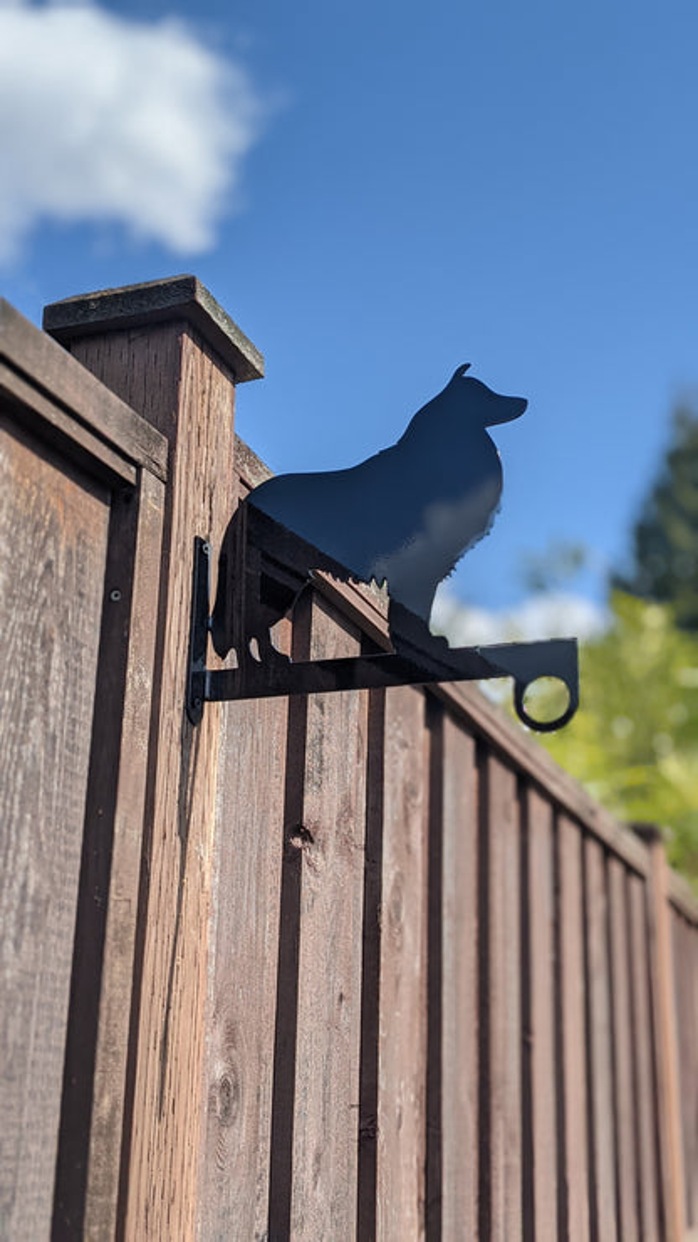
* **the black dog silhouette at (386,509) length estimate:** 0.3 meters
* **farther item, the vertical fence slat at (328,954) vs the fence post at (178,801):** the vertical fence slat
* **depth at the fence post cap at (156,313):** 1.3 meters
